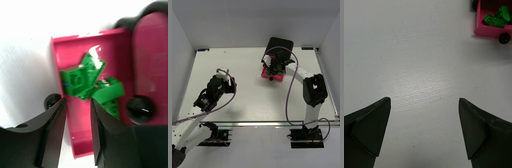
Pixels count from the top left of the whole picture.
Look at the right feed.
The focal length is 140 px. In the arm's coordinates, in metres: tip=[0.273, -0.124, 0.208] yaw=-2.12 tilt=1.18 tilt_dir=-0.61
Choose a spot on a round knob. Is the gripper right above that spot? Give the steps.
Round knob: at (504, 38)
Going straight down, the gripper lands at: (416, 115)
Error right in the picture ≈ 0.238 m
Error up in the picture ≈ 0.213 m
Picture right, in the arm's axes = (cos(yaw), sin(yaw)) = (cos(-2.12), sin(-2.12)) = (-0.522, -0.853)
Picture up, in the arm's axes = (-sin(yaw), cos(yaw)) = (0.853, -0.522)
Move = error right × picture right + error up × picture up = 0.238 × (-0.522, -0.853) + 0.213 × (0.853, -0.522) = (0.057, -0.314) m
Goal = tip + move = (0.273, -0.124) + (0.057, -0.314) = (0.330, -0.438) m
Distance to move = √(0.057² + (-0.314)²) = 0.319 m
Lined up (within 0.02 m)? 0.319 ≥ 0.02, so no
